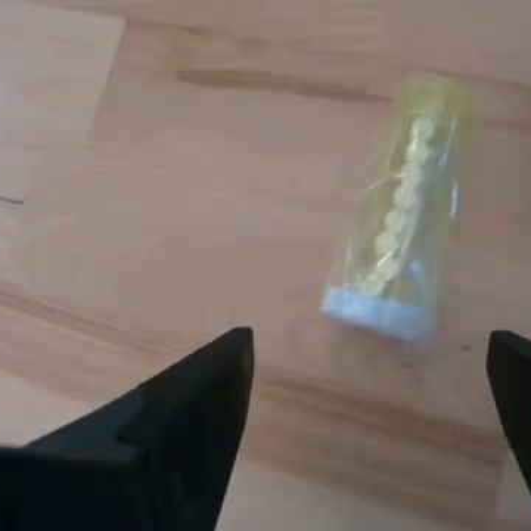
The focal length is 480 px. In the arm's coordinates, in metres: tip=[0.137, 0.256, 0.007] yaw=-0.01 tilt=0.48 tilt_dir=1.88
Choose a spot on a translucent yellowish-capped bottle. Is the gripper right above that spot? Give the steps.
Translucent yellowish-capped bottle: pixel (381, 295)
Going straight down, the gripper lands at: (379, 339)
Error right in the picture ≈ 0.000 m
Error up in the picture ≈ 0.012 m
Picture right, in the arm's axes = (cos(yaw), sin(yaw)) = (cos(-0.01), sin(-0.01)) = (1.000, -0.010)
Picture up, in the arm's axes = (-sin(yaw), cos(yaw)) = (0.010, 1.000)
Move = error right × picture right + error up × picture up = 0.000 × (1.000, -0.010) + 0.012 × (0.010, 1.000) = (0.000, 0.012) m
Goal = tip + move = (0.137, 0.256) + (0.000, 0.012) = (0.137, 0.268) m
Distance to move = √(0.000² + 0.012²) = 0.012 m
Lined up (within 0.02 m)? 0.012 < 0.02, so yes
